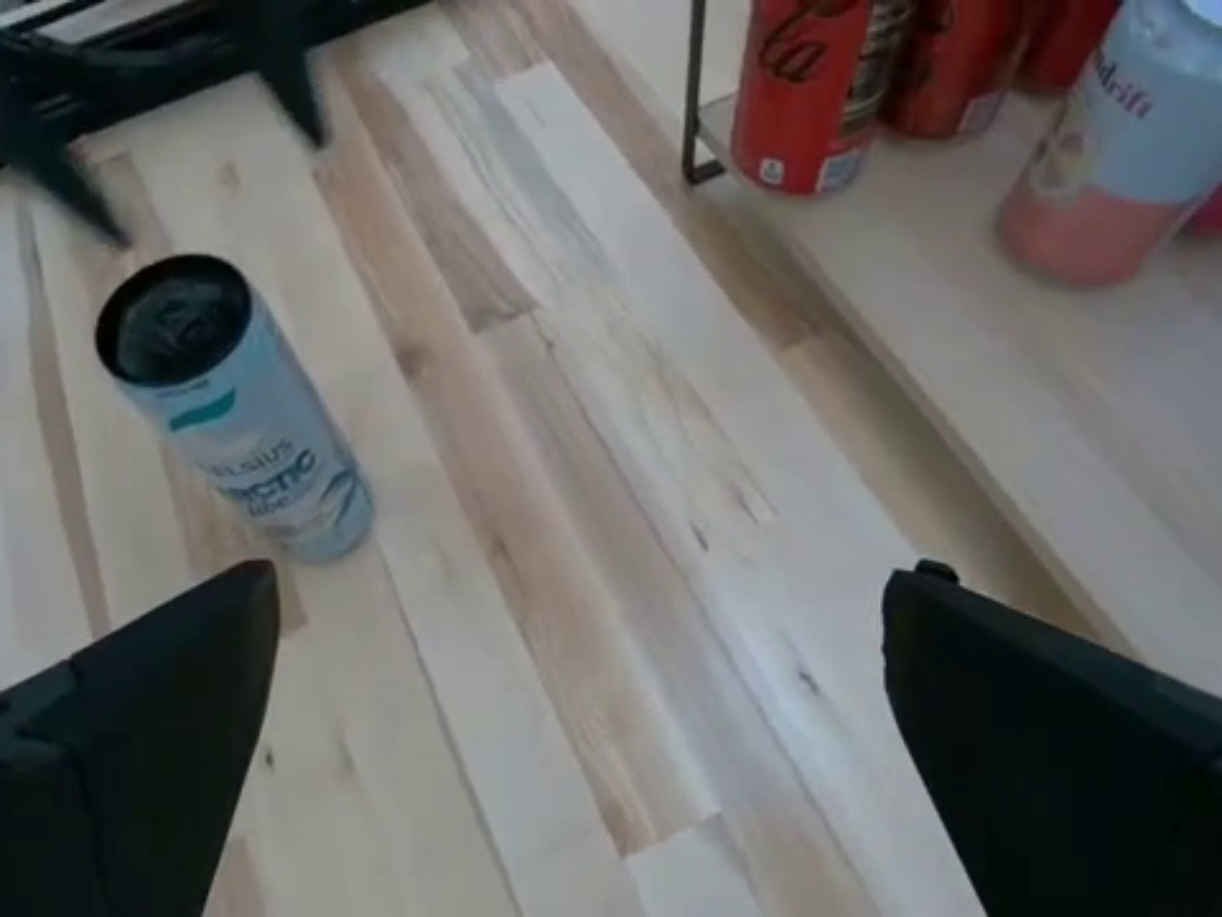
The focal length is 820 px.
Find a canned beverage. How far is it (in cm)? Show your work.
Location: (197, 355)
Opposite edges: (188, 455), (299, 365)
Size in the image = √((299 − 188)² + (455 − 365)²) = 143 px
True size ≈ 5.2 cm
Distance = focal length × true size ÷ size in the image = 820 × 5.2 ÷ 143 = 29.8 cm
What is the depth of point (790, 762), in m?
0.331
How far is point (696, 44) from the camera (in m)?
0.405
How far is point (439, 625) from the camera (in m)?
0.376
